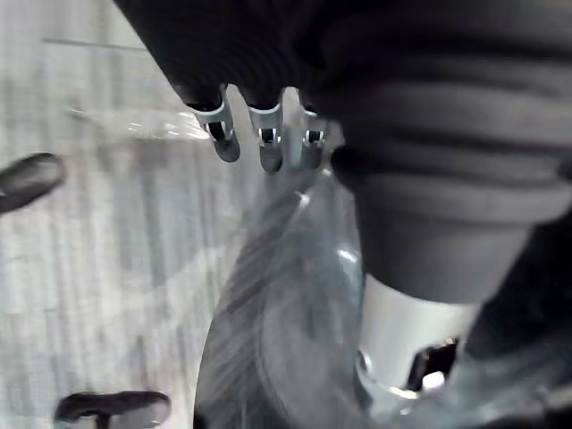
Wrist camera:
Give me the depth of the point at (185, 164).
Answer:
55.9 cm.
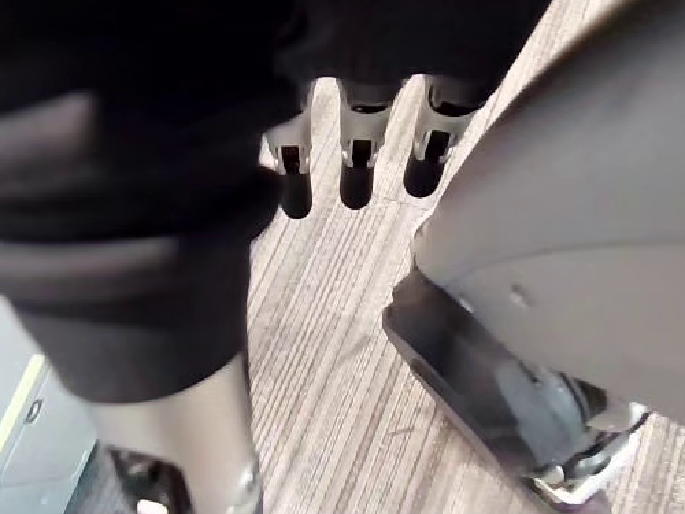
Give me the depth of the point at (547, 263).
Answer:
9.0 cm.
